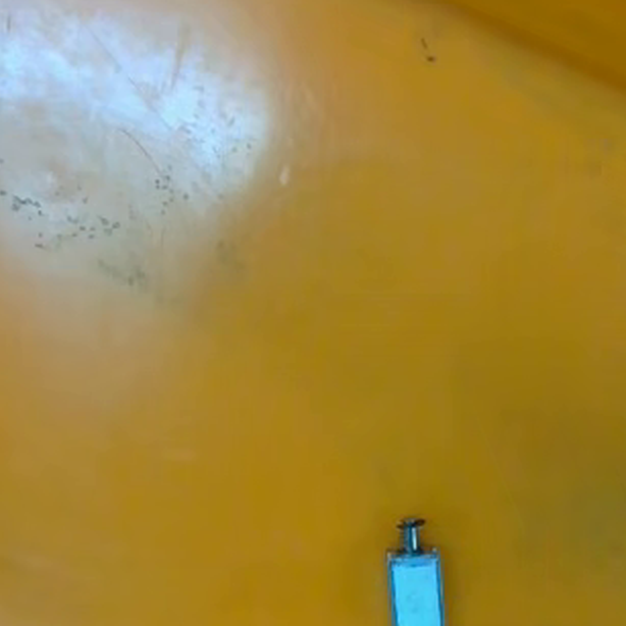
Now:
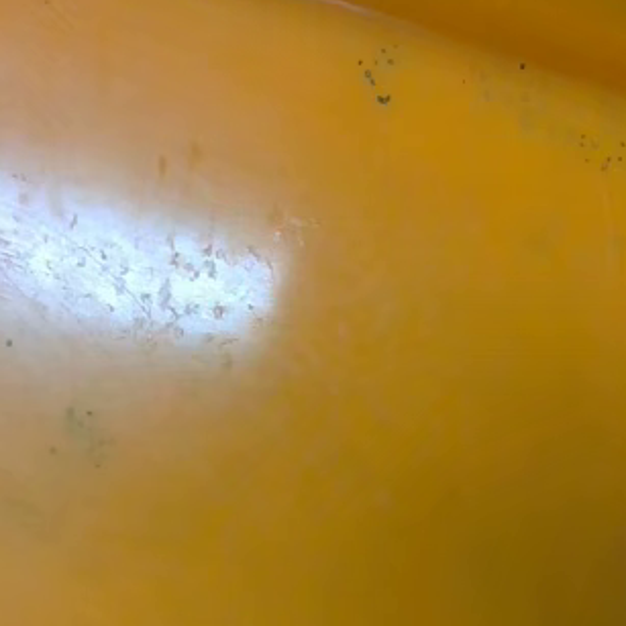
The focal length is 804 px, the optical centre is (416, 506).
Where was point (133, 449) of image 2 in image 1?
[257, 272]
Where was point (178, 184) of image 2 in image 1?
[298, 103]
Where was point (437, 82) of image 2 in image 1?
[467, 52]
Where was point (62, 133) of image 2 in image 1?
[227, 61]
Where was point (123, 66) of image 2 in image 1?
[269, 20]
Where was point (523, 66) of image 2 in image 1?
[522, 47]
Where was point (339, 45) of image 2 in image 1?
[407, 21]
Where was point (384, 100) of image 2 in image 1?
[432, 61]
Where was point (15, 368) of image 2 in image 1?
[187, 213]
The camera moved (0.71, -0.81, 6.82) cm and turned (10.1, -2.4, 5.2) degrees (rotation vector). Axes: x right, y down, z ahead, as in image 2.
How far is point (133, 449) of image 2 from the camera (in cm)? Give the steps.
Same point in image 1: (257, 272)
Lens distortion: small
Without the rotation = (257, 272) rotated by (-10.1, 2.4, -5.2) degrees = (283, 434)
Disparity in x = 283 - 133 = 150 px
Pixels from centre = 283 - 416 = -133 px
Depth = (focal length * move right - pixels from centre * move ahead) / disparity = (804 * 0.71 - (-133) * 6.82) / 150 = (570.84 - (-907.06)) / 150 = 1477.9 / 150 = 9.9 cm
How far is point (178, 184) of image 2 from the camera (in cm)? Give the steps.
Same point in image 1: (298, 103)
Lens distortion: small
Without the rotation = (298, 103) rotated by (-10.1, 2.4, -5.2) degrees = (312, 279)
Disparity in x = 312 - 178 = 134 px
Pixels from centre = 312 - 416 = -104 px
Depth = (focal length * move right - pixels from centre * move ahead) / disparity = (804 * 0.71 - (-104) * 6.82) / 134 = (570.84 - (-709.28)) / 134 = 1280.12 / 134 = 9.6 cm
